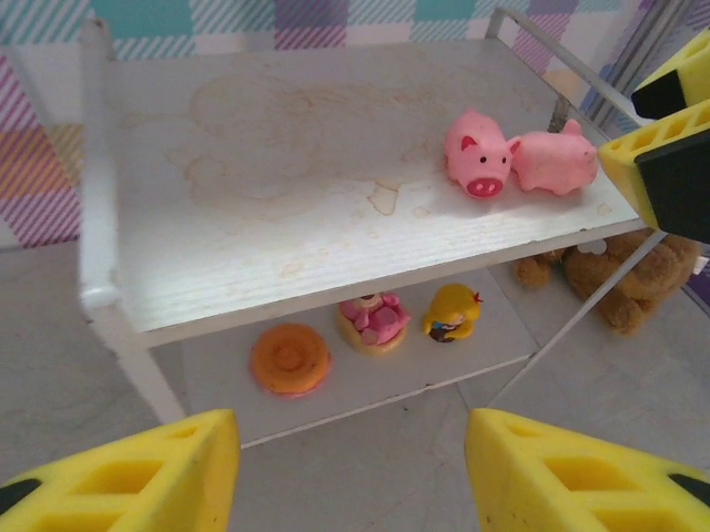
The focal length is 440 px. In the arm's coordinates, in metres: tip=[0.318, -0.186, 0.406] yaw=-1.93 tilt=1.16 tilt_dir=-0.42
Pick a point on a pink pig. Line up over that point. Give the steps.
Pink pig: pixel (479, 154)
Going straight down, the gripper lands at: (328, 493)
Gap right in the image ≈ 0.067 m
Gap up in the image ≈ 0.143 m
Image right, in the arm's axes = (cos(yaw), sin(yaw)) = (cos(-1.93), sin(-1.93)) = (-0.352, -0.936)
Image up, in the arm's axes = (-sin(yaw), cos(yaw)) = (0.936, -0.352)
Move = gap right × image right + gap up × image up = 0.067 × (-0.352, -0.936) + 0.143 × (0.936, -0.352) = (0.110, -0.113) m
New position = tip + move = (0.318, -0.186) + (0.110, -0.113) = (0.428, -0.299) m
Length of the move = √(0.110² + (-0.113)²) = 0.158 m
Lined up already (within 0.02 m)? 0.158 ≥ 0.02, so no
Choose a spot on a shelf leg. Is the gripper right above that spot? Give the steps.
Shelf leg: pixel (595, 298)
Going straight down, the gripper lands at: (328, 493)
Gap right in the image ≈ 0.191 m
Gap up in the image ≈ 0.145 m
Image right, in the arm's axes = (cos(yaw), sin(yaw)) = (cos(-1.93), sin(-1.93)) = (-0.352, -0.936)
Image up, in the arm's axes = (-sin(yaw), cos(yaw)) = (0.936, -0.352)
Move = gap right × image right + gap up × image up = 0.191 × (-0.352, -0.936) + 0.145 × (0.936, -0.352) = (0.068, -0.230) m
New position = tip + move = (0.318, -0.186) + (0.068, -0.230) = (0.386, -0.416) m
Length of the move = √(0.068² + (-0.230)²) = 0.240 m
Lined up (within 0.02 m)? 0.240 ≥ 0.02, so no
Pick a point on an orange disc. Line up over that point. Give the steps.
Orange disc: pixel (290, 354)
Going straight down, the gripper lands at: (328, 493)
Gap right in the image ≈ -0.017 m
Gap up in the image ≈ 0.129 m
Image right, in the arm's axes = (cos(yaw), sin(yaw)) = (cos(-1.93), sin(-1.93)) = (-0.352, -0.936)
Image up, in the arm's axes = (-sin(yaw), cos(yaw)) = (0.936, -0.352)
Move = gap right × image right + gap up × image up = -0.017 × (-0.352, -0.936) + 0.129 × (0.936, -0.352) = (0.127, -0.029) m
New position = tip + move = (0.318, -0.186) + (0.127, -0.029) = (0.445, -0.215) m
Length of the move = √(0.127² + (-0.029)²) = 0.130 m
Lined up already (within 0.02 m)? 0.130 ≥ 0.02, so no
